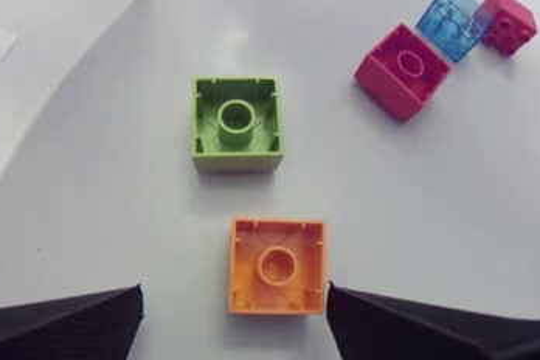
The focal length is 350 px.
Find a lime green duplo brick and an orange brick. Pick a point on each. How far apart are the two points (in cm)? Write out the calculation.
Lime green duplo brick: pixel (236, 103), depth: about 12.3 cm
Orange brick: pixel (276, 245), depth: about 12.1 cm
Difference in the image plane: about 5.3 cm
Depth difference = 12.3 - 12.1 = 0.2 cm
Distance = sqrt(difference in the image plane^2 + depth difference^2) = sqrt(5.3^2 + 0.2^2) = 5.3 cm
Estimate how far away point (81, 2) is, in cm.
15.6
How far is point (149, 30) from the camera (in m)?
0.15
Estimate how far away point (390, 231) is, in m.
0.14
